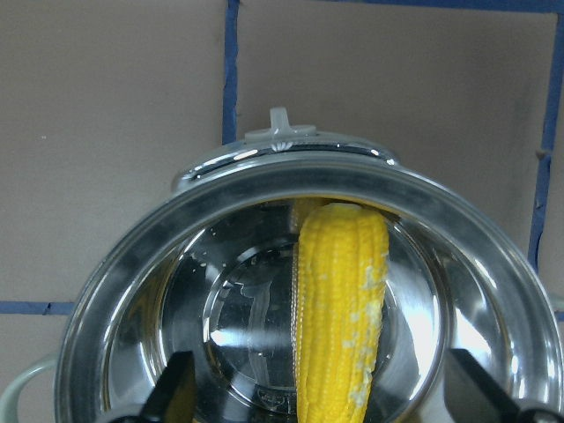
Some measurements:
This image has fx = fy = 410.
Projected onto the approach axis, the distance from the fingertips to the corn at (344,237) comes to 6 cm.
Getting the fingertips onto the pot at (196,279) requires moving 7 cm left, 0 cm up and 11 cm forward.
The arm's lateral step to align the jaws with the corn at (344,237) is 2 cm right.
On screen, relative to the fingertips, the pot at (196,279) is higher.
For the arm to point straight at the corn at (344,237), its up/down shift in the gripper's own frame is 4 cm up.
